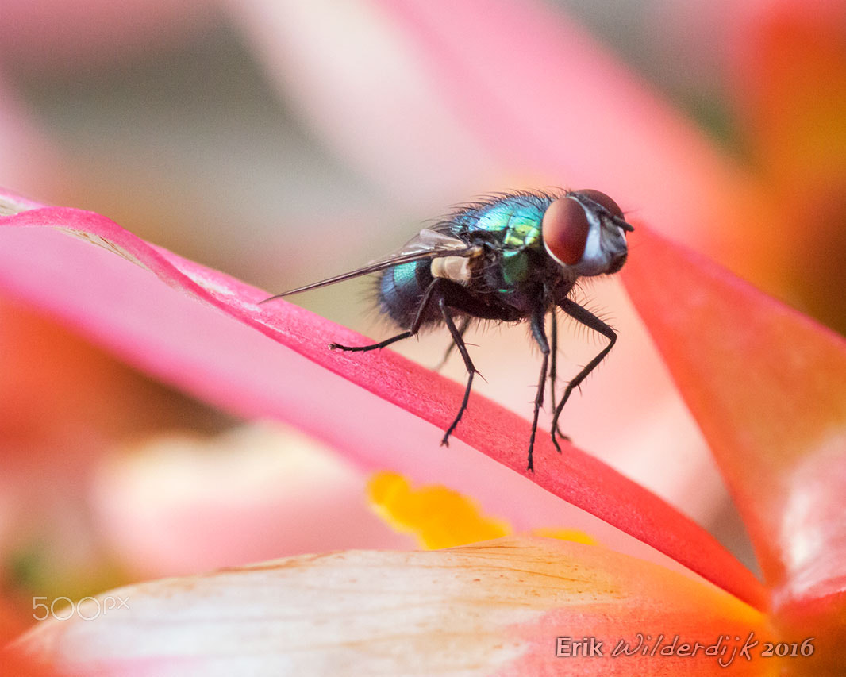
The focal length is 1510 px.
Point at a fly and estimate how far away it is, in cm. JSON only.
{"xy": [502, 276], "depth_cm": 4.9}
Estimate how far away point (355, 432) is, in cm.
5.2
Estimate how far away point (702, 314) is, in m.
0.045
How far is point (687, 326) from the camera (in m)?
0.045
